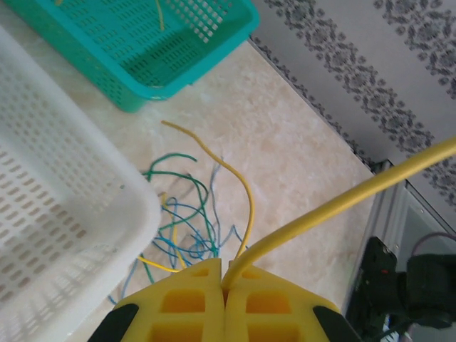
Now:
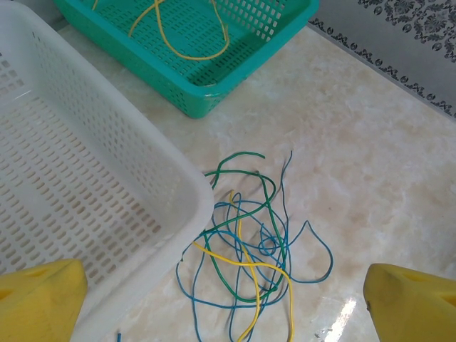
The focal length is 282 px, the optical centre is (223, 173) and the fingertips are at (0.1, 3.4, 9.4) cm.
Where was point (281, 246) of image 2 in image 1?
[211, 250]
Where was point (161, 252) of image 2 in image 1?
[104, 270]
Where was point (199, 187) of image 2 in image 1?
[146, 198]
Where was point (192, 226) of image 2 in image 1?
[139, 240]
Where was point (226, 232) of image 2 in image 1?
[158, 237]
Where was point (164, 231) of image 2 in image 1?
[91, 236]
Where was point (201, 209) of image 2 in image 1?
[148, 222]
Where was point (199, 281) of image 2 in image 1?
[128, 289]
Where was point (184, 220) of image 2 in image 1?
[125, 231]
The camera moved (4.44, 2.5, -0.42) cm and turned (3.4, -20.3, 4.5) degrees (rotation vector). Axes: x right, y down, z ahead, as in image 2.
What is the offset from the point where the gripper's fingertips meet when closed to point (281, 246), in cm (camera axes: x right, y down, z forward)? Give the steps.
Match in image 1: (211, 250)
Lens distortion: small
With the camera's turn undone = (211, 250) rotated by (-3.4, 20.3, -4.5) degrees = (322, 270)
Shift in x = 322 - 281 = 41 px
Pixels from centre = 322 - 223 = 99 px
Depth = (focal length * move right - pixels from centre * move ahead) / shift = (282 * 4.44 - 99 * (-0.42)) / 41 = (1252.08 - (-41.58)) / 41 = 1293.66 / 41 = 31.6 cm
Right of the camera = (x - centre x) * depth / focal length = (281 - 223) * 31.6 / 282 = 6.5 cm
Down from the camera = (y - centre y) * depth / focal length = (246 - 173) * 31.6 / 282 = 8.2 cm
From the fingertips = (right, down, depth) - fingertips = (6.5, 8.2, 31.6) - (0.1, 3.4, 9.4) = (6.4, 4.8, 22.2) cm
Between the fingers? no
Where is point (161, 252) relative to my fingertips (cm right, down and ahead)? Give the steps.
Match in image 1: (104, 270)
Lens distortion: small
With the camera's turn undone = (104, 270) rotated by (-3.4, 20.3, -4.5) degrees = (217, 286)
Shift in x = 217 - 161 = 56 px
Pixels from centre = 217 - 223 = -6 px
Depth = (focal length * move right - pixels from centre * move ahead) / shift = (282 * 4.44 - (-6) * (-0.42)) / 56 = (1252.08 - 2.52) / 56 = 1249.56 / 56 = 22.3 cm
Right of the camera = (x - centre x) * depth / focal length = (161 - 223) * 22.3 / 282 = -4.9 cm
Down from the camera = (y - centre y) * depth / focal length = (252 - 173) * 22.3 / 282 = 6.2 cm
From the fingertips = (right, down, depth) - fingertips = (-4.9, 6.2, 22.3) - (0.1, 3.4, 9.4) = (-5.0, 2.8, 12.9) cm
Between the fingers? no
